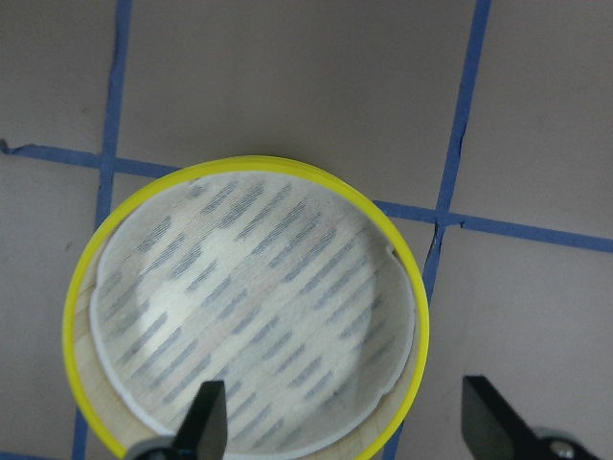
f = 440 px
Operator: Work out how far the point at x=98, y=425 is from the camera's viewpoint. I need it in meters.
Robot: About 0.278 meters
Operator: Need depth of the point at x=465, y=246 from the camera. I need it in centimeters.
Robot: About 32.2 centimeters
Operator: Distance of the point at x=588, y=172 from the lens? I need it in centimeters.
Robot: About 31.4 centimeters
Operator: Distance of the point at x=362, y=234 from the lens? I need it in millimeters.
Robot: About 290 millimeters
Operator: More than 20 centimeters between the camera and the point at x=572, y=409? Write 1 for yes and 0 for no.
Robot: 1
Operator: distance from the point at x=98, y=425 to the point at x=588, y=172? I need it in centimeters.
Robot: About 37.2 centimeters
